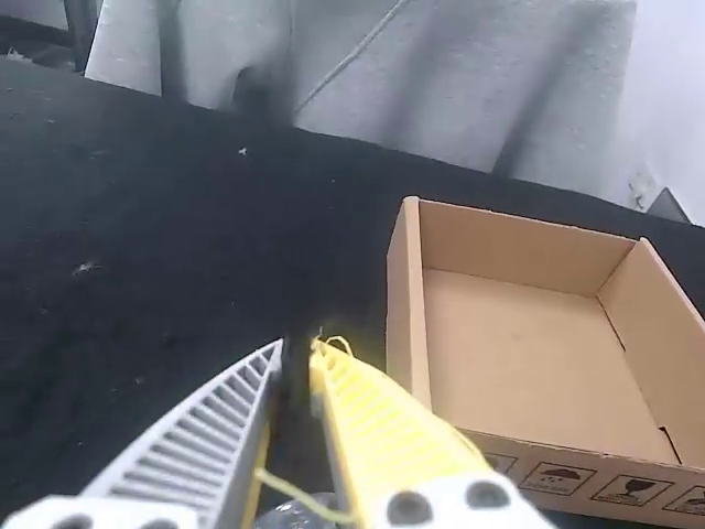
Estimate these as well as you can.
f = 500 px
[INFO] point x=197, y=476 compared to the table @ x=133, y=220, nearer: point x=197, y=476
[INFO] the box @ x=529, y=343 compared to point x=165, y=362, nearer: point x=165, y=362
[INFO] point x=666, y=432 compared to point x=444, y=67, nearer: point x=666, y=432
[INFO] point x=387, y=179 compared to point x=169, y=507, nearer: point x=169, y=507
